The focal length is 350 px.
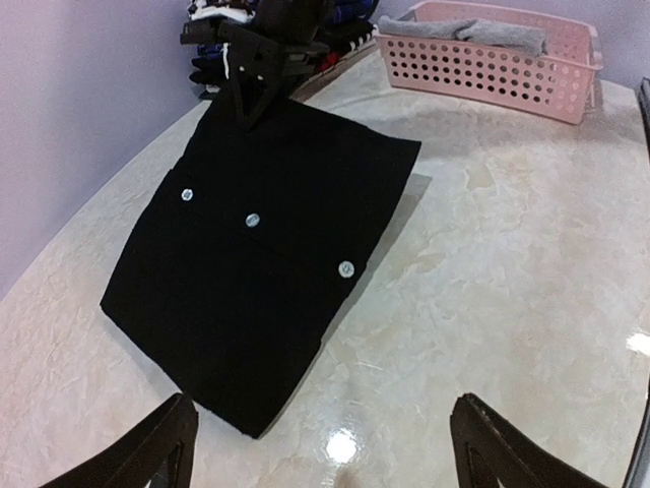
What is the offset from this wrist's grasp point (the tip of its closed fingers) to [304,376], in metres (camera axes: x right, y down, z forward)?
(-0.013, 0.043, 0.136)

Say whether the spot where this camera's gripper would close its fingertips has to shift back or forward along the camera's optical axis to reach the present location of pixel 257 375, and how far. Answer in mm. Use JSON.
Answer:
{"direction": "forward", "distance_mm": 132}

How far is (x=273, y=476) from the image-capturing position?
0.612ft

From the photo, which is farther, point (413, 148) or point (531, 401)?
point (413, 148)

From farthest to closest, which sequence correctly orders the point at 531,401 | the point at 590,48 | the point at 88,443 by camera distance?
the point at 590,48
the point at 88,443
the point at 531,401

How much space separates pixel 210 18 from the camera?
26.0 cm

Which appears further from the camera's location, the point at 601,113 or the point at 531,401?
the point at 601,113

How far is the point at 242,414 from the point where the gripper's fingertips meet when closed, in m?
0.147

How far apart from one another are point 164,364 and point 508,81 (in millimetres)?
460

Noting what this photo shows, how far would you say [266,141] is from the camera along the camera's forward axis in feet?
1.013

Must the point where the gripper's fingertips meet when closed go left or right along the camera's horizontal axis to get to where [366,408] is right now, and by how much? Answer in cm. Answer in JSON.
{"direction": "right", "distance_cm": 2.8}

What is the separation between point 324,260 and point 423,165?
0.155m

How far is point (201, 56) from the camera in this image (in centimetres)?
53.8

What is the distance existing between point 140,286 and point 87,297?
0.126 metres

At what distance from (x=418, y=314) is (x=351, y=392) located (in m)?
0.073

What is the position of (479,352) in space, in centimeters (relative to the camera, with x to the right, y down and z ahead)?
(10.6, 7.6, 20.9)

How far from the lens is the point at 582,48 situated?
369 millimetres

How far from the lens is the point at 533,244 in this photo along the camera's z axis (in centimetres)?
24.8

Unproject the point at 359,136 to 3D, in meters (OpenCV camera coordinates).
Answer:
(0.031, -0.089, 0.291)

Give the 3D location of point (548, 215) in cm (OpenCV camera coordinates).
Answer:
(20.0, -2.1, 26.2)

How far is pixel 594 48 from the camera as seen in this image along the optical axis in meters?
0.288

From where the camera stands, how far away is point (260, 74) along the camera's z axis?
0.261 meters

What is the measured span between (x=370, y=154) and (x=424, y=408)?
0.203 metres

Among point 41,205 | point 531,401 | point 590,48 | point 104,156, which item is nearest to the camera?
point 531,401

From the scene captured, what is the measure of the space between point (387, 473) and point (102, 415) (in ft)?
0.790

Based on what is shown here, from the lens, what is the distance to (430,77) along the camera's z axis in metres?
0.407

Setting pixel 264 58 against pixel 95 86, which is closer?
pixel 264 58
